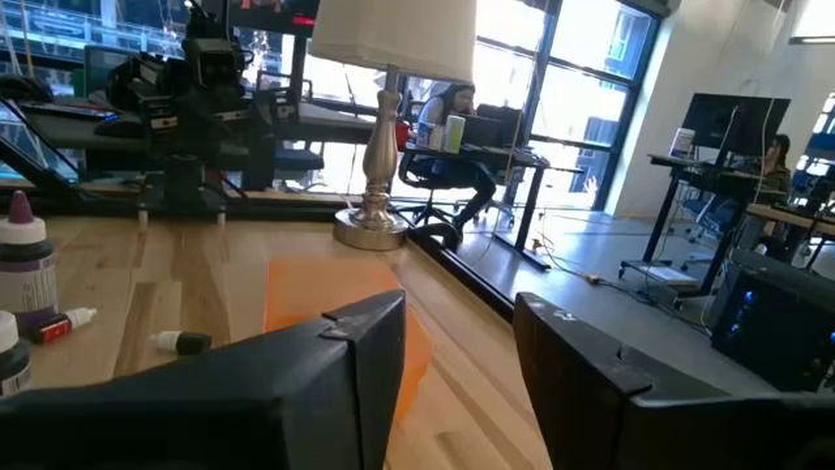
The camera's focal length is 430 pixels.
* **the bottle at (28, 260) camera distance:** 33.5cm
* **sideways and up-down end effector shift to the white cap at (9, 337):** 23.6cm left, 7.5cm down
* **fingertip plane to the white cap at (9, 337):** 9.8cm
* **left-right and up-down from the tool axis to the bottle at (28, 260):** 32.9cm left, 7.9cm down
